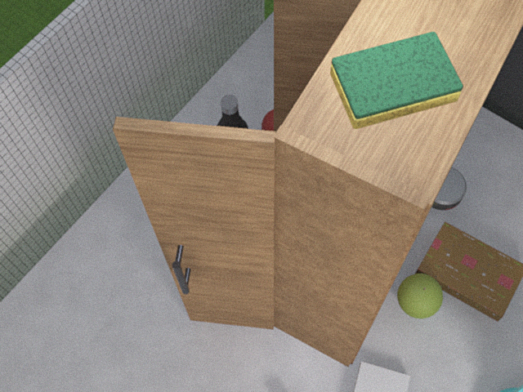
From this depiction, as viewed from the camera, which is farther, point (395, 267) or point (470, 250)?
point (470, 250)

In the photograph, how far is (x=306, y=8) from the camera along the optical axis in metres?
0.918

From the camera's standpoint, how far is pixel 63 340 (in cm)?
126.1

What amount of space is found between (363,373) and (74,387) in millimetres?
505

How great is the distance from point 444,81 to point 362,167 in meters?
0.111

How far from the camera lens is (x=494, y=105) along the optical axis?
1483 millimetres

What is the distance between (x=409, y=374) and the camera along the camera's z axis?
122.6 cm

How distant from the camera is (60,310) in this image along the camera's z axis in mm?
1285

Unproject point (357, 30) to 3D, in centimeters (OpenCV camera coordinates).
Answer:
(9.6, -16.6, 69.8)

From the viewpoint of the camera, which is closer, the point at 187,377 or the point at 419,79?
the point at 419,79

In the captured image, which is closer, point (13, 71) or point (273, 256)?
point (273, 256)

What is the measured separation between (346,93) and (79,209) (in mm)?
1006

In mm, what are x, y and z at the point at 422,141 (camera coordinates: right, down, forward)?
(148, -50, 643)

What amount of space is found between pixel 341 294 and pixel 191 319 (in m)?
0.424

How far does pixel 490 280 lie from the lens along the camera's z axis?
126.3 centimetres

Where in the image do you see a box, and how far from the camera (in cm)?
(472, 271), 127.1 cm

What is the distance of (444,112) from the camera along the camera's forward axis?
656mm

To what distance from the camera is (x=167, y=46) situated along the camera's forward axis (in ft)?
4.710
